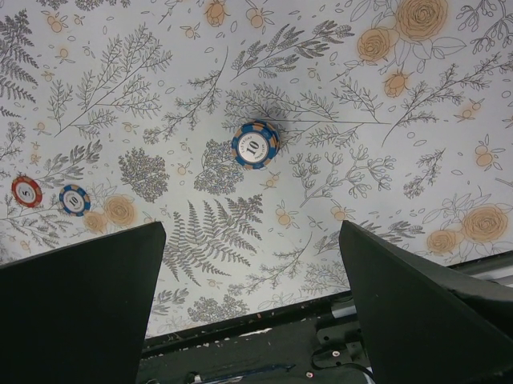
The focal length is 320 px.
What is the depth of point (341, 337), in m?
0.362
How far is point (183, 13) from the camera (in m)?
0.287
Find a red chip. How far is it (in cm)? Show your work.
Pixel: (27, 194)
Endpoints: (17, 177), (36, 206)
Span in pixels = √((36 - 17)² + (206 - 177)²) = 35 px
True span ≈ 4.0 cm
Distance = focal length · true span / span in pixels = 320 · 4.0 / 35 = 36.6 cm
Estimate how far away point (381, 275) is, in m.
0.104
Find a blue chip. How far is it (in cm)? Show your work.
Pixel: (75, 200)
Endpoints: (62, 188), (85, 211)
Span in pixels = √((85 - 62)² + (211 - 188)²) = 33 px
True span ≈ 3.8 cm
Distance = focal length · true span / span in pixels = 320 · 3.8 / 33 = 36.8 cm
